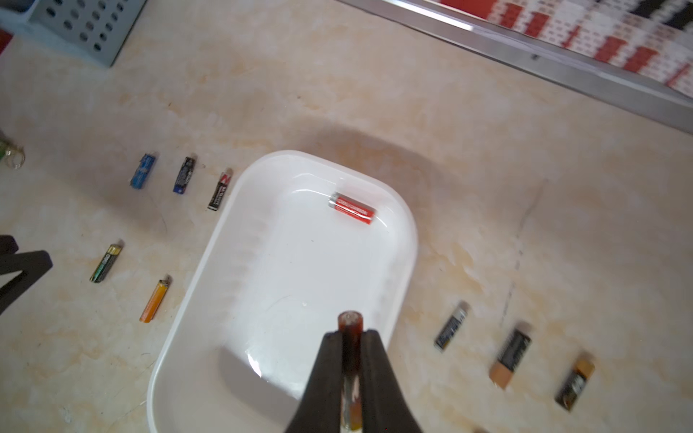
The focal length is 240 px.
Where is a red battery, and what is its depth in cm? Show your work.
Position in the image: (343, 203)
Endpoints: (329, 197), (373, 217)
Size in pixels = √((373 - 329)² + (217 - 197)²) = 48 px
Actual size ≈ 5.0 cm
Depth = focal length · actual size / size in pixels = 240 · 5.0 / 48 = 25.0 cm
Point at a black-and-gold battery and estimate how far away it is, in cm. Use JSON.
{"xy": [112, 254], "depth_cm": 28.9}
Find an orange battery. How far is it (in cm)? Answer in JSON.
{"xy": [152, 305], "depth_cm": 26.6}
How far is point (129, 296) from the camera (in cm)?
28.0
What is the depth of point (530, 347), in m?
0.226
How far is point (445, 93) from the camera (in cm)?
28.1
